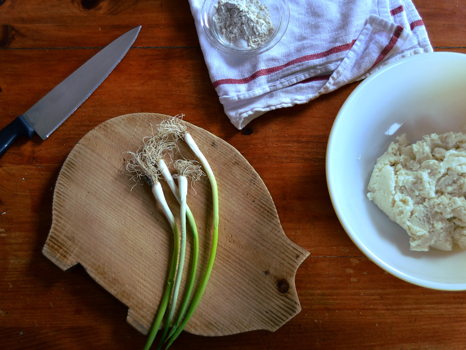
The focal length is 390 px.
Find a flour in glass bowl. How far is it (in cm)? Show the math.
Position in the image: (243, 21)
Opposite edges: (217, 4), (268, 37)
Span in pixels = sqrt((268 - 217)**2 + (37 - 4)**2) = 61 px
Real span ~ 7.8 cm
Distance = focal length * real span / span in pixels = 390 * 7.8 / 61 = 49.9 cm
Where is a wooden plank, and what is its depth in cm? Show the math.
Position in the image: (145, 234)
Opposite edges: (58, 176), (297, 299)
Span in pixels = sqrt((297 - 58)**2 + (299 - 176)**2) = 269 px
Real span ~ 33.5 cm
Distance = focal length * real span / span in pixels = 390 * 33.5 / 269 = 48.6 cm
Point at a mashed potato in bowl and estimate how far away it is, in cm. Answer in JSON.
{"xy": [435, 189], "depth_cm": 44.1}
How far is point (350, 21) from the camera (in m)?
0.501
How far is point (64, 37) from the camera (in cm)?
52.7
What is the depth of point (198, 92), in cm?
51.8
